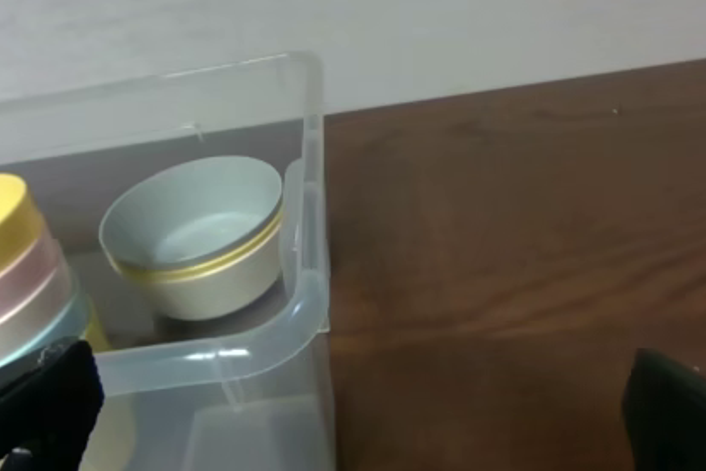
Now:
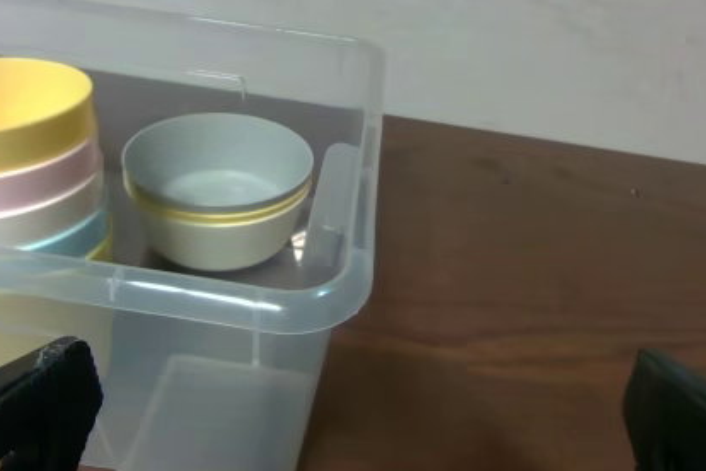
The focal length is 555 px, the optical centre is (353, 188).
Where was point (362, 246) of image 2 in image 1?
[313, 265]
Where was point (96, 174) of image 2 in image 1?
[59, 266]
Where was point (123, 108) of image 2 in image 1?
[101, 183]
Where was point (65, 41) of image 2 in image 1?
[21, 141]
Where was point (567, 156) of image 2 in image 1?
[542, 96]
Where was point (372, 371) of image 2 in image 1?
[393, 368]
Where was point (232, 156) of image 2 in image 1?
[210, 199]
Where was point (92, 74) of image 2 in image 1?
[57, 163]
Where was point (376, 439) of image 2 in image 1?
[409, 434]
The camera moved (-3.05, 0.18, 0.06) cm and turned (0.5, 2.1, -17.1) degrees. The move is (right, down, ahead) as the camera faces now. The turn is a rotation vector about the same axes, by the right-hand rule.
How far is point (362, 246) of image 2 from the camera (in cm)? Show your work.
Same point in image 1: (313, 265)
Lens distortion: small
Corrected for the turn = (313, 265) rotated by (-0.5, -2.1, 17.1) degrees = (271, 252)
Parallax in x = 271 - 362 = -91 px
Pixels from centre = 271 - 353 = -82 px
Depth = (focal length * move right - pixels from centre * move ahead) / parallax = (555 * (-3.05) - (-82) * 0.06) / (-91) = (-1692.75 - (-4.92)) / (-91) = -1687.83 / (-91) = 18.5 cm
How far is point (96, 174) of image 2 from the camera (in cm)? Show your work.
Same point in image 1: (59, 266)
Lens distortion: small
Corrected for the turn = (59, 266) rotated by (-0.5, -2.1, 17.1) degrees = (22, 178)
Parallax in x = 22 - 96 = -74 px
Pixels from centre = 22 - 353 = -331 px
Depth = (focal length * move right - pixels from centre * move ahead) / parallax = (555 * (-3.05) - (-331) * 0.06) / (-74) = (-1692.75 - (-19.86)) / (-74) = -1672.89 / (-74) = 22.6 cm
